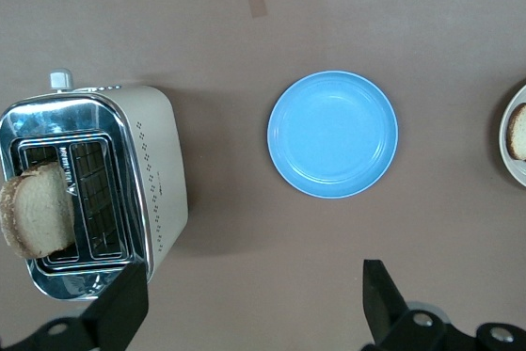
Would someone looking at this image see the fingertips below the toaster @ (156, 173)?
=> yes
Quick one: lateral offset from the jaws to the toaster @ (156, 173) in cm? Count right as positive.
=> -14.7
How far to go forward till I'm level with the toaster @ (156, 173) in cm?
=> 29.6
